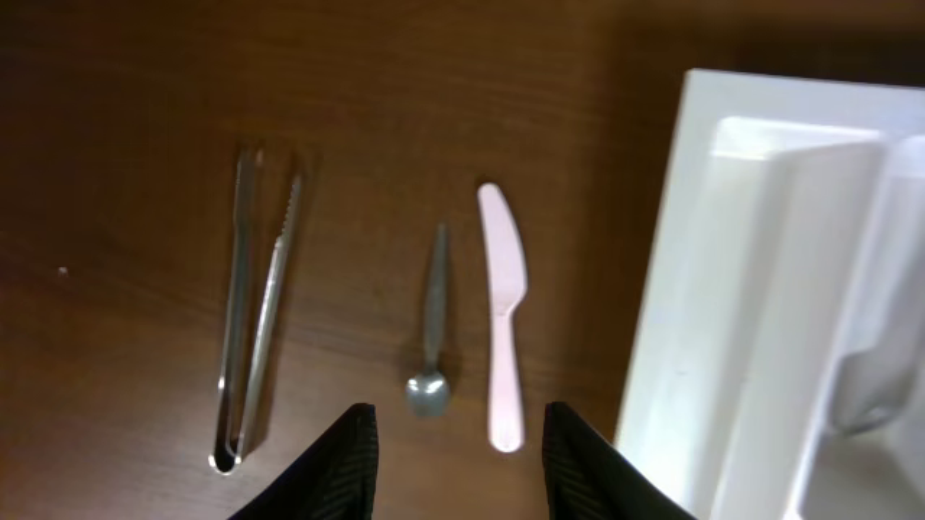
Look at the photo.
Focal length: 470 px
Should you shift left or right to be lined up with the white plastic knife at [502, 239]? right
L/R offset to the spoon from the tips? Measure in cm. 2.3 centimetres left
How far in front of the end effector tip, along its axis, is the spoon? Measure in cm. 16.9 centimetres
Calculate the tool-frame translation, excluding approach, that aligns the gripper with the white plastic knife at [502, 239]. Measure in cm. 2.4 centimetres right / 4.3 centimetres down
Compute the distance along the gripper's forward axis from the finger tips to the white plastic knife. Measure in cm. 19.5 centimetres
